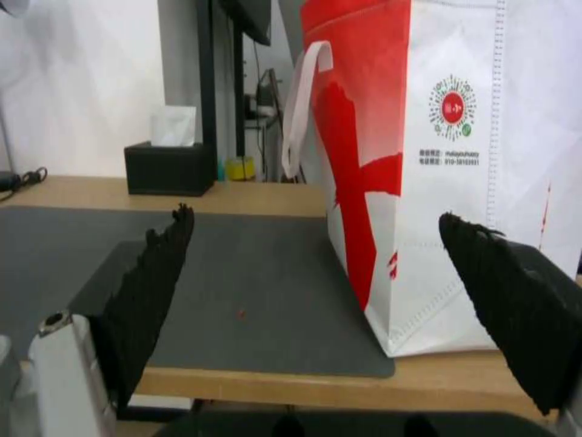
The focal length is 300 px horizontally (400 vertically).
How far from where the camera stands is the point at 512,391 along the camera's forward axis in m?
0.300

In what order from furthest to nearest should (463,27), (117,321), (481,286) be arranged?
(463,27), (481,286), (117,321)

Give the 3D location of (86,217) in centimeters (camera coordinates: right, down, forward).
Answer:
(-44.6, -0.4, 63.9)

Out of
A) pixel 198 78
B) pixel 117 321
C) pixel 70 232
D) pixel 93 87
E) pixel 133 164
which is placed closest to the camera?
pixel 117 321

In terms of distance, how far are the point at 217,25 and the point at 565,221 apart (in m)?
1.213

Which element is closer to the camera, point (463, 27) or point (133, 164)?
point (463, 27)

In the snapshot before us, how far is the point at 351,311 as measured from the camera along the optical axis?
0.395m

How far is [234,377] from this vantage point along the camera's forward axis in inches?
12.14

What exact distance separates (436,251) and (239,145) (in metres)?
1.401

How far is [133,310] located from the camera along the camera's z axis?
8.1 centimetres

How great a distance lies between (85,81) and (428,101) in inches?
39.69

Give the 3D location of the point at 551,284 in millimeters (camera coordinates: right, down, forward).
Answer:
(72, 13, 80)

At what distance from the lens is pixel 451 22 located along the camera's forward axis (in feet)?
0.892

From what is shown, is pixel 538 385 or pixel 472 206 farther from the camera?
pixel 472 206

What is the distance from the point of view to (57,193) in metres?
0.776

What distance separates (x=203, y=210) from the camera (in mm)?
695

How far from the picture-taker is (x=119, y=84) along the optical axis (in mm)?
892

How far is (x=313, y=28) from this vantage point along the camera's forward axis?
1.124ft

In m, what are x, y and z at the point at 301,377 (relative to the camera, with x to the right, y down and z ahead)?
(0.011, 0.124, 0.309)

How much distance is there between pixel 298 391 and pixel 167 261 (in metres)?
0.250

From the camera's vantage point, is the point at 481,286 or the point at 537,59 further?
the point at 537,59

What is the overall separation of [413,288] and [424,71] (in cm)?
16.2

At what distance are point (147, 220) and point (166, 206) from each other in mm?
79
